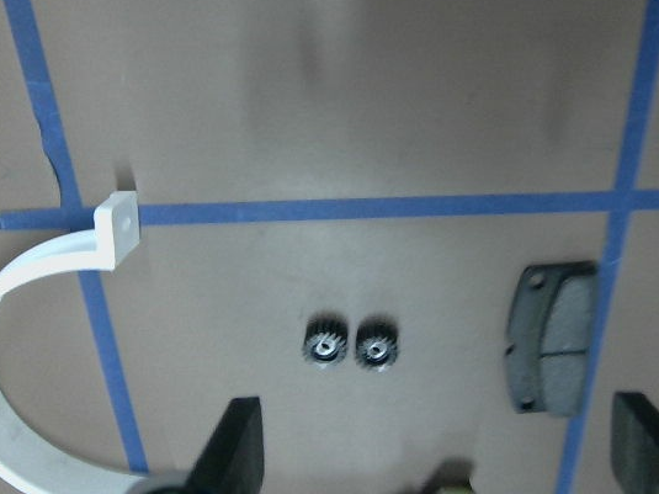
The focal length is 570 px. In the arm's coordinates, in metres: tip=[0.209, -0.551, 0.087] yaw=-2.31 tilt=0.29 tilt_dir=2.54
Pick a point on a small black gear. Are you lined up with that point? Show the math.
Small black gear: at (324, 343)
Going straight down, the gripper lands at: (407, 236)
Gap right in the picture ≈ -0.041 m
Gap up in the picture ≈ -0.055 m
Picture right, in the arm's axes = (cos(yaw), sin(yaw)) = (cos(-2.31), sin(-2.31)) = (-0.674, -0.739)
Picture up, in the arm's axes = (-sin(yaw), cos(yaw)) = (0.739, -0.674)
Move = gap right × picture right + gap up × picture up = -0.041 × (-0.674, -0.739) + (-0.055) × (0.739, -0.674) = (-0.013, 0.067) m
Goal = tip + move = (0.209, -0.551) + (-0.013, 0.067) = (0.196, -0.484) m
Distance to move = √((-0.013)² + 0.067²) = 0.068 m
Lined up (within 0.02 m)? 0.068 ≥ 0.02, so no
